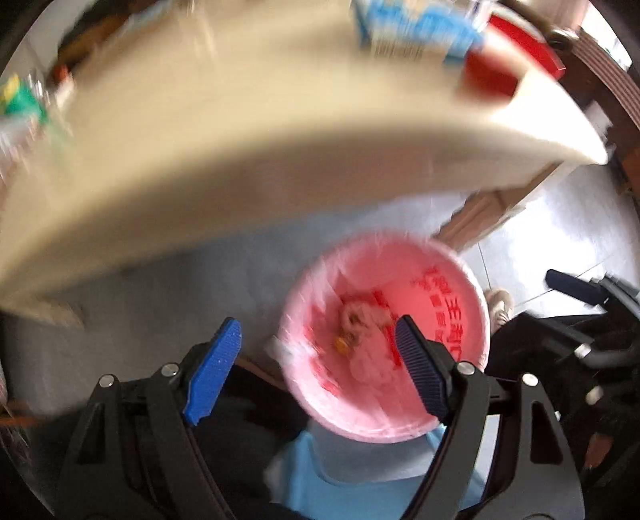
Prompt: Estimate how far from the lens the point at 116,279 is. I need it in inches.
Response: 22.5 in

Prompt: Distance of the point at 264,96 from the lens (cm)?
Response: 11.1 cm

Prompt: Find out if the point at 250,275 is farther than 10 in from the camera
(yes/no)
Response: Yes

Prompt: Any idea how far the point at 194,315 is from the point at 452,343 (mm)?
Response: 562 mm

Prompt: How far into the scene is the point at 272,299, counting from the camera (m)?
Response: 0.556 m

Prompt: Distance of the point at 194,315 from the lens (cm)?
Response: 54.6 cm

